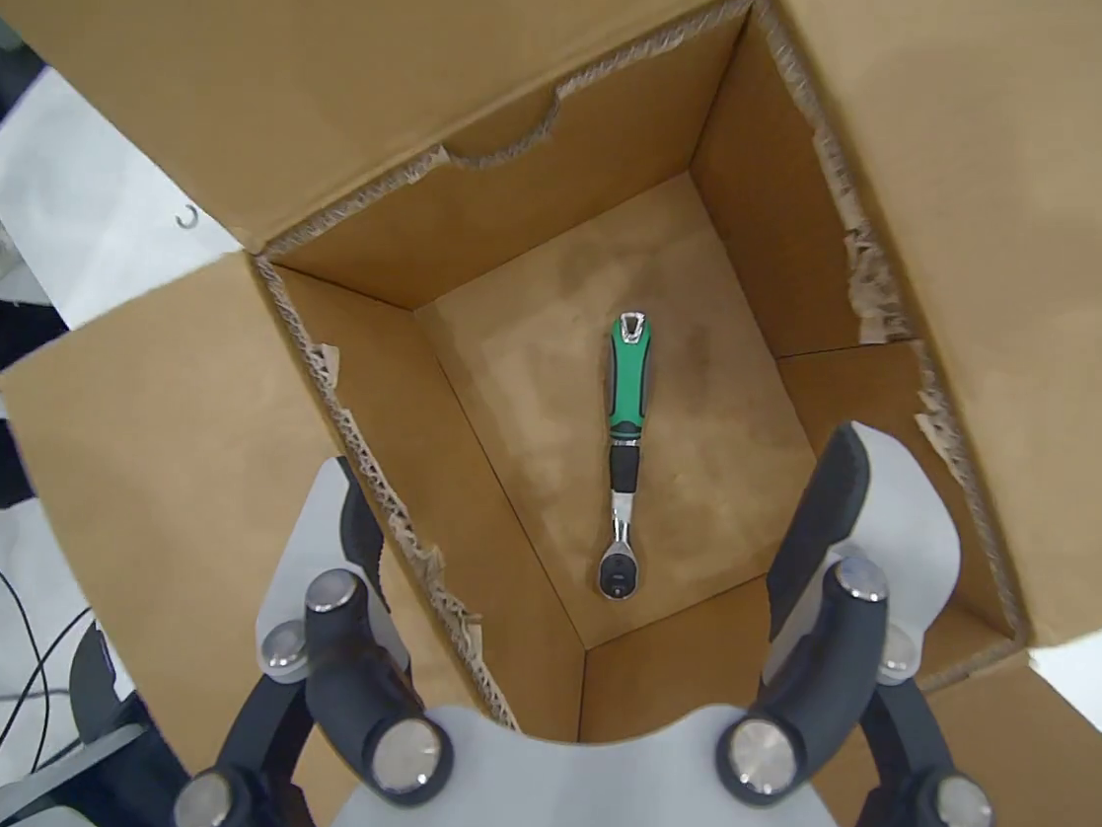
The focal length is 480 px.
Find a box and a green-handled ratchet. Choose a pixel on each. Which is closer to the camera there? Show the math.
Box: at (561, 178), depth ≈ 25.7 cm
Green-handled ratchet: at (624, 443), depth ≈ 33.2 cm
Compare the depths: 25.7 < 33.2
Answer: box
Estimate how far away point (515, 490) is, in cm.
35.8
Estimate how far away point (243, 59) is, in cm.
13.9
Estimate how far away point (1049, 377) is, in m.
0.180
